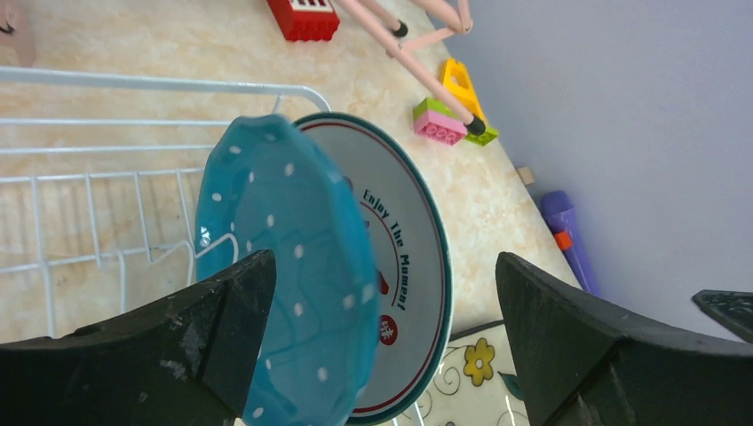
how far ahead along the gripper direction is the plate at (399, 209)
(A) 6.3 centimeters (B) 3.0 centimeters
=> A
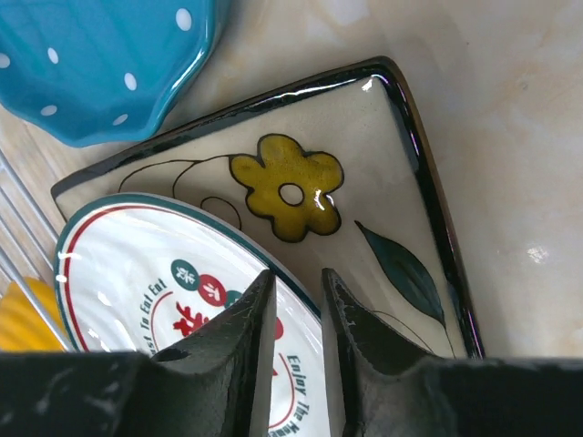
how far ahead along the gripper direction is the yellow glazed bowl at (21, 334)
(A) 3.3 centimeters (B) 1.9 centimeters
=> A
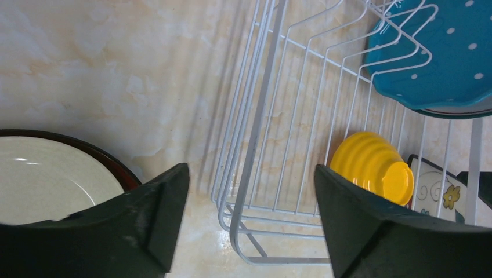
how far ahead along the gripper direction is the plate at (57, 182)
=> 1.9 centimeters
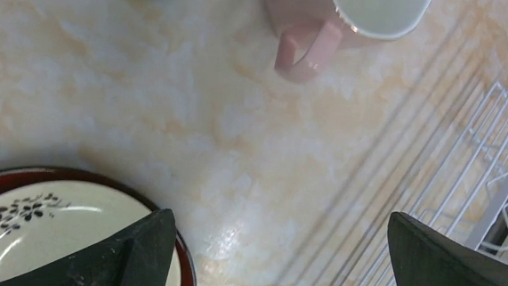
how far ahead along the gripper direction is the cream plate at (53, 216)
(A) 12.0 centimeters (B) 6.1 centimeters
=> B
